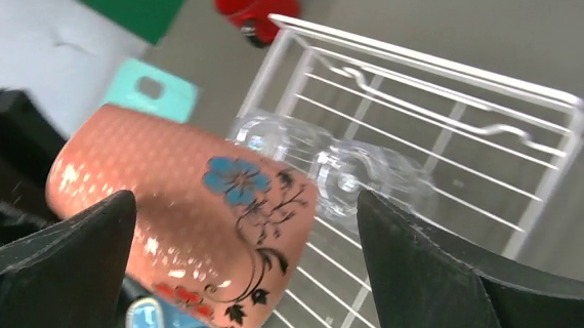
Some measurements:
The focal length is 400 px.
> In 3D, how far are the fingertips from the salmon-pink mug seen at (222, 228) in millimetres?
15
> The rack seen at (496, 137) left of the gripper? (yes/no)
no
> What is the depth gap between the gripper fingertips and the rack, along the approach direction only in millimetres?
155
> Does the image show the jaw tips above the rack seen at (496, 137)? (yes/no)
no
